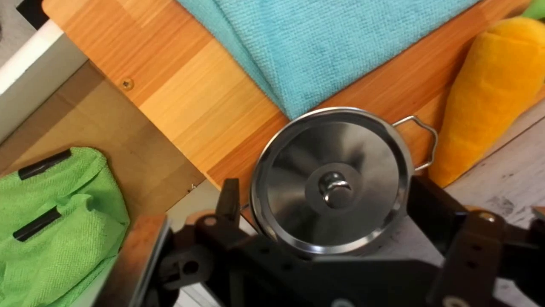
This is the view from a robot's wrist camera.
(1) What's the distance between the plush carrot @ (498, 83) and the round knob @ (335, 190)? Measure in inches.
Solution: 4.5 in.
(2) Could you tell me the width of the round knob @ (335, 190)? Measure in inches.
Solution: 0.8 in.
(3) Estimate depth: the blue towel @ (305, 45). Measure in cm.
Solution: 18.7 cm.
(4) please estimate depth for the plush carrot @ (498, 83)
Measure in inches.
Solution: 7.2 in.
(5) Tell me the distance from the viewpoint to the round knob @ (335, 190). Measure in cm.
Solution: 21.1 cm.
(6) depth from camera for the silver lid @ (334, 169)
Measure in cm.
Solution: 20.9 cm.
